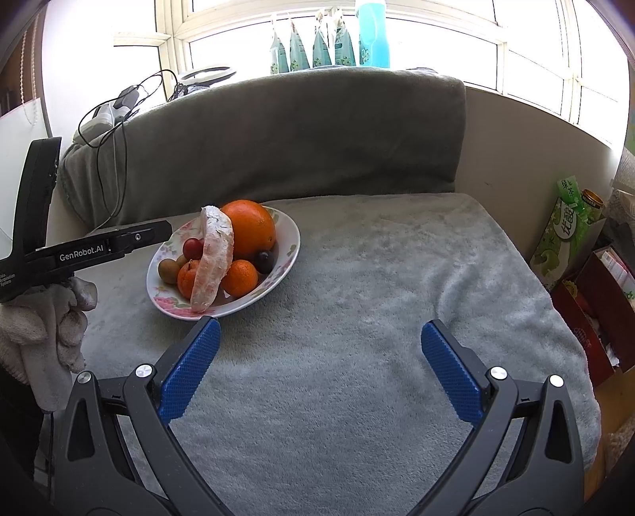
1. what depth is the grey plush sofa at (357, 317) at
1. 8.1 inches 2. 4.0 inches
1
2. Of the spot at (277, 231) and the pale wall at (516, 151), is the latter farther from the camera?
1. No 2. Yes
2
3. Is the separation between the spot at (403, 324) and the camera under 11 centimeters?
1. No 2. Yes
1
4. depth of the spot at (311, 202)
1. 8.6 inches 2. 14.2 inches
2
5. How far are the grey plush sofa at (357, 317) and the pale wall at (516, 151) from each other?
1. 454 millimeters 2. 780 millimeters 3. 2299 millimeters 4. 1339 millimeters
1
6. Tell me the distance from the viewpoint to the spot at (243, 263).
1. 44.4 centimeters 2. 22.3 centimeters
2
